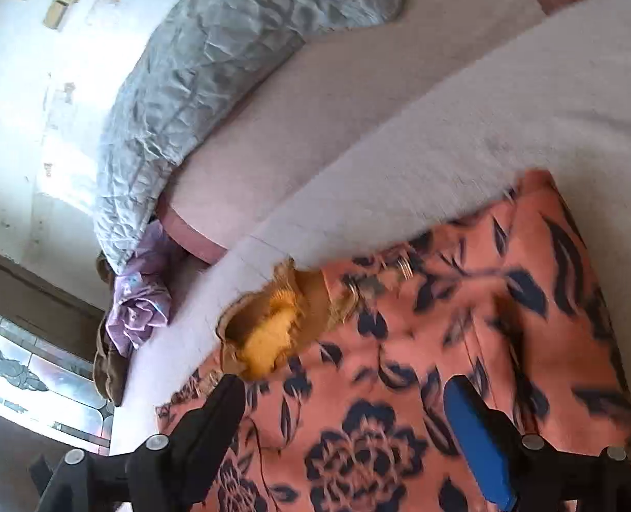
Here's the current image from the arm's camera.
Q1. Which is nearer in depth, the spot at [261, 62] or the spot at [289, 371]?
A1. the spot at [289, 371]

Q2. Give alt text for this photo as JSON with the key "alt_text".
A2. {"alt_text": "A robot gripper above a floral garment lying on a bed, with a quilted pillow nearby"}

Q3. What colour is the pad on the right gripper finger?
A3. The pad on the right finger is blue.

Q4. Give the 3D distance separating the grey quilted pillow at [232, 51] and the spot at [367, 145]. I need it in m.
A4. roughly 0.194m

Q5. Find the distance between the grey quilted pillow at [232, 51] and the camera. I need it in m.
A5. roughly 0.286m

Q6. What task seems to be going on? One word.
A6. Folding

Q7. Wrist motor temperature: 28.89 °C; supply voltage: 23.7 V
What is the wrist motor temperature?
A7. The wrist motor temperature is 28.89 °C.

